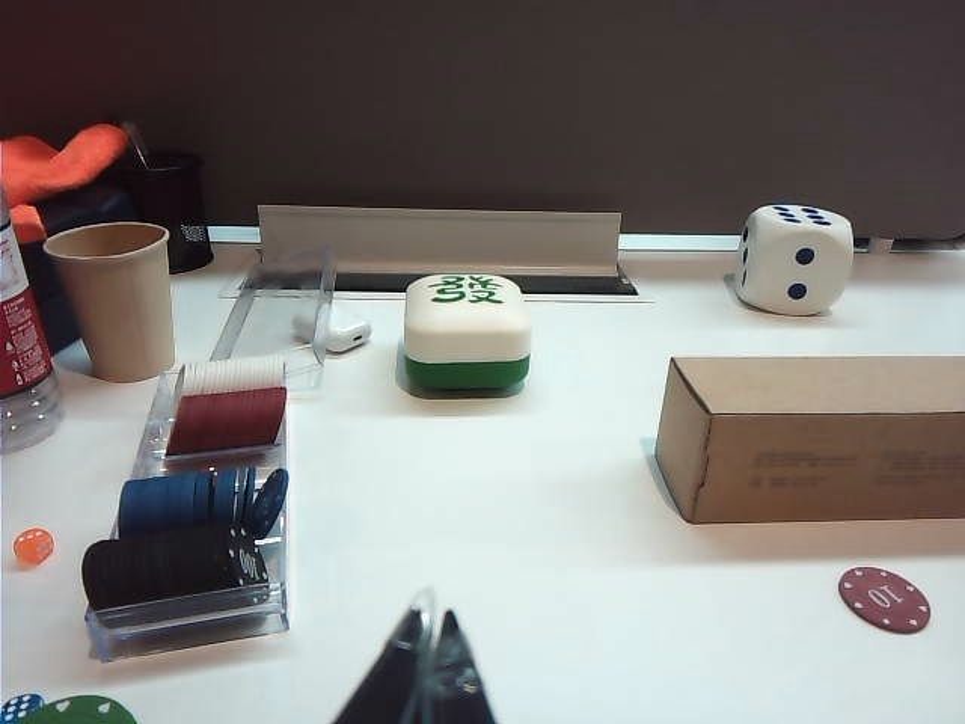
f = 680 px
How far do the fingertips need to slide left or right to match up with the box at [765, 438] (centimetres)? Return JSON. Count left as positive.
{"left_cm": -14.2}
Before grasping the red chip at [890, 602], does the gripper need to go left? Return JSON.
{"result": false}
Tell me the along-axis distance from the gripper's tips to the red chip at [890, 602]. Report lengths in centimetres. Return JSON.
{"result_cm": 16.1}
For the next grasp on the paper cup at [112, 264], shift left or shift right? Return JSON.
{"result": "left"}
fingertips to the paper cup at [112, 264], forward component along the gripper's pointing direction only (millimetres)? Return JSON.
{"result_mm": 340}
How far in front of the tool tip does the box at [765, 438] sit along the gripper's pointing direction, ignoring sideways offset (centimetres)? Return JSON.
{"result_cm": 21.9}
